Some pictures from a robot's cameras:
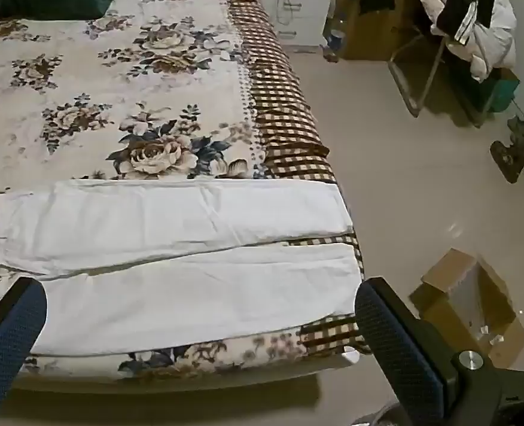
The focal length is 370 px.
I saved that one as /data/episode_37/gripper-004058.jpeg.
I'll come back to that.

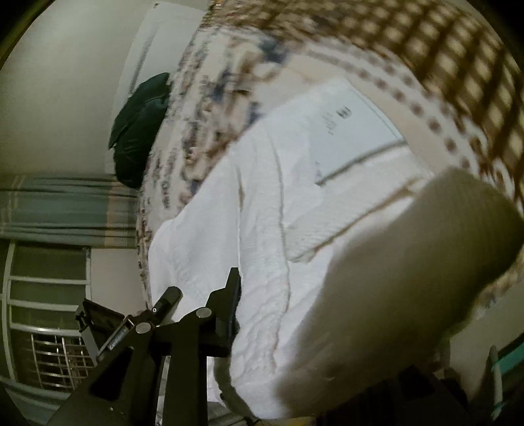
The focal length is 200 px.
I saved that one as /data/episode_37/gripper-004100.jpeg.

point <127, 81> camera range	145.2 cm.
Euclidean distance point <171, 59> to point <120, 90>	67.3 cm.
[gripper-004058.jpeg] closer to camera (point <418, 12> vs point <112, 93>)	Point <112, 93>.
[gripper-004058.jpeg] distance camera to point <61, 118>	87.8 cm.
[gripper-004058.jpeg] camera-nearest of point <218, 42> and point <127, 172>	Point <127, 172>.
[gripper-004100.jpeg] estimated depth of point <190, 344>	6.7 cm.
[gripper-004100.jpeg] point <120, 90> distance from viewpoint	148.6 cm.
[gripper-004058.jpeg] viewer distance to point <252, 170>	86.0 cm.
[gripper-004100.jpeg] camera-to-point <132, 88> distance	154.6 cm.
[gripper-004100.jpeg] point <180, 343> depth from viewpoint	6.7 cm.
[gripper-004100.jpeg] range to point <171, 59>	149.0 cm.
